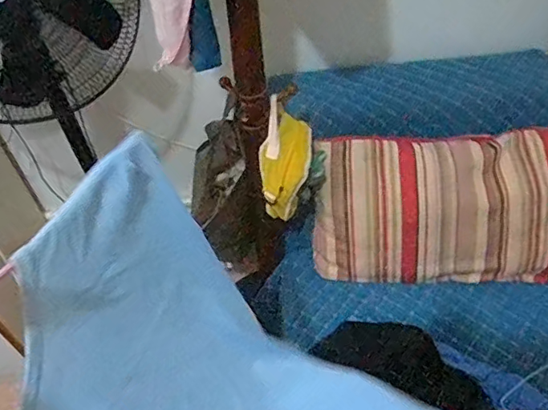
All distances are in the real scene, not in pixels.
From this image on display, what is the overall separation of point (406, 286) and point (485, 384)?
0.268 meters

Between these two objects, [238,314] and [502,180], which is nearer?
[238,314]

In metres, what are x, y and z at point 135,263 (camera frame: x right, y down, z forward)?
(-0.103, 0.043, 0.378)

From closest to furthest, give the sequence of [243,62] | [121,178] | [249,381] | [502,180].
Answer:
[121,178]
[249,381]
[243,62]
[502,180]

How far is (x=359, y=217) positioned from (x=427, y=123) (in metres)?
0.296

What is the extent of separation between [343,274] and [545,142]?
54.7 centimetres

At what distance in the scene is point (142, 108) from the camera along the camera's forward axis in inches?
52.56

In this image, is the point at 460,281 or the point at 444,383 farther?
the point at 460,281

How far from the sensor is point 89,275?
0.336 metres

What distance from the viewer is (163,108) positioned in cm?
135.3

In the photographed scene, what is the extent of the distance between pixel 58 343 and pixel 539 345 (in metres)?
1.070

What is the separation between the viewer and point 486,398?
39.32 inches

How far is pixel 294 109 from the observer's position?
4.151 feet

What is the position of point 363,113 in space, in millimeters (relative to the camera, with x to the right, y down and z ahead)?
(219, -226, 1248)

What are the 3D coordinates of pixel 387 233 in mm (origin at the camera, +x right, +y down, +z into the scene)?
(263, 66, 1171)

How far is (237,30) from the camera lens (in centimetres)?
86.7

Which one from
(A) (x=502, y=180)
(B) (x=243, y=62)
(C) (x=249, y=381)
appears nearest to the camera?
(C) (x=249, y=381)

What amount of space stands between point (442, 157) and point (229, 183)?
489 mm

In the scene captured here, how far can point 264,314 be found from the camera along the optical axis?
122.4 centimetres

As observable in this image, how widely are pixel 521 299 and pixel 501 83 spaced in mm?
510

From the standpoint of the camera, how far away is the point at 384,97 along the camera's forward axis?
1220mm

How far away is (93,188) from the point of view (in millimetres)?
338

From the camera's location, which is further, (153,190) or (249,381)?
(249,381)
